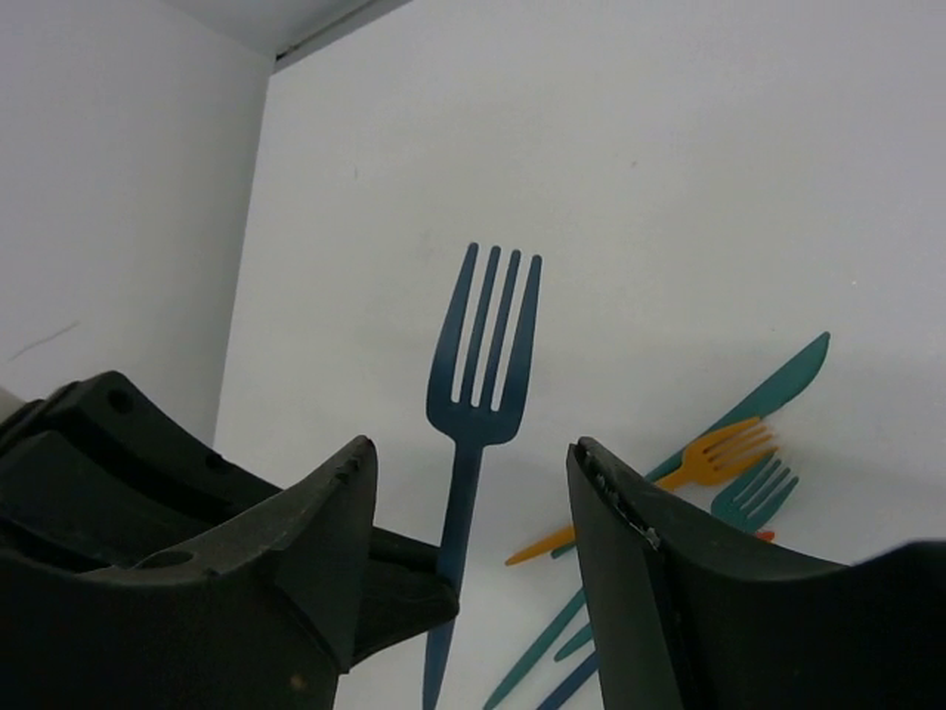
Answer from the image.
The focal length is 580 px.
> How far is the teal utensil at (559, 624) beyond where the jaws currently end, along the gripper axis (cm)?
2.6 centimeters.
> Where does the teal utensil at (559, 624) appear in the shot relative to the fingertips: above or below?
Below.
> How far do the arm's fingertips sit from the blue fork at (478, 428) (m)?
0.011 meters.
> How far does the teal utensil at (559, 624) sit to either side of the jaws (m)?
0.048 meters to the right.
